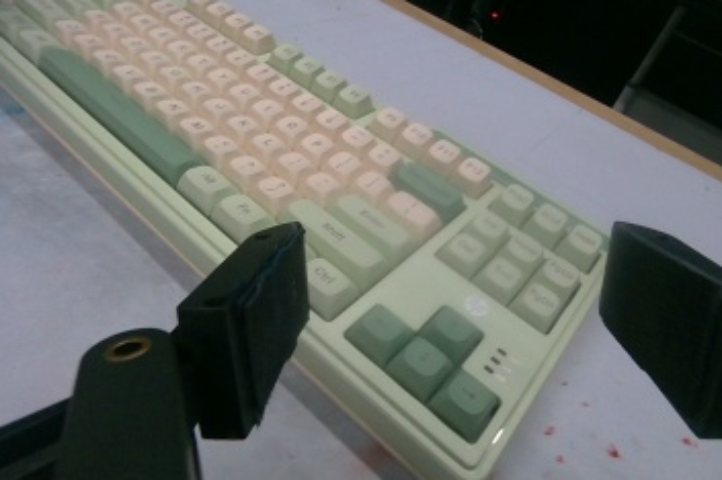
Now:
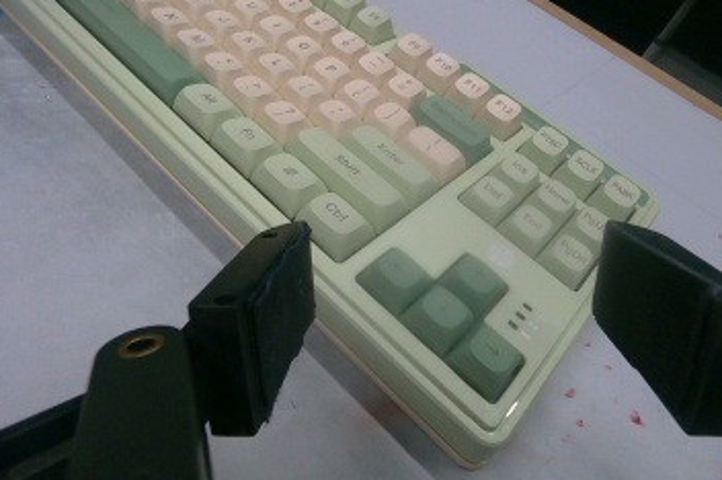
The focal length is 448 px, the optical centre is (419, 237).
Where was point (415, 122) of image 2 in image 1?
[394, 188]
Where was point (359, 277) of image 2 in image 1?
[347, 334]
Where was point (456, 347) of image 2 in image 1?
[436, 393]
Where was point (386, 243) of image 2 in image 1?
[370, 300]
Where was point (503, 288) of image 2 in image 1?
[478, 335]
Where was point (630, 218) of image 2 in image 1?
[595, 264]
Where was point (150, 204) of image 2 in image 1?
[157, 275]
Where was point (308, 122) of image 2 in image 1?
[297, 194]
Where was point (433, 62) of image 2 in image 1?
[409, 132]
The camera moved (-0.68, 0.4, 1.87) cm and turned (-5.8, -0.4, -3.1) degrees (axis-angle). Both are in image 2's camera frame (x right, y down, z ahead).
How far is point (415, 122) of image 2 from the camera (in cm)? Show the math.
Same point in image 1: (394, 188)
Lens distortion: small
Corrected for the turn = (394, 188) rotated by (5.8, 0.4, 3.1) degrees = (401, 140)
Disparity in y = 140 - 122 = 18 px
Pixels from centre = 140 - 237 = -97 px
Depth = (focal length · move down - pixels from centre · move ahead) / disparity = (448 · 0.4 - (-97) · 1.87) / 18 = (179.2 - (-181.39)) / 18 = 360.59 / 18 = 20.0 cm
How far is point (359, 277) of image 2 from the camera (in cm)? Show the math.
Same point in image 1: (347, 334)
Lens distortion: small
Corrected for the turn = (347, 334) rotated by (5.8, 0.4, 3.1) degrees = (347, 283)
Disparity in x = 347 - 359 = -12 px
Pixels from centre = 347 - 419 = -72 px
Depth = (focal length · move right - pixels from centre · move ahead) / disparity = (448 · (-0.68) - (-72) · 1.87) / (-12) = (-304.64 - (-134.64)) / (-12) = -170 / (-12) = 14.2 cm
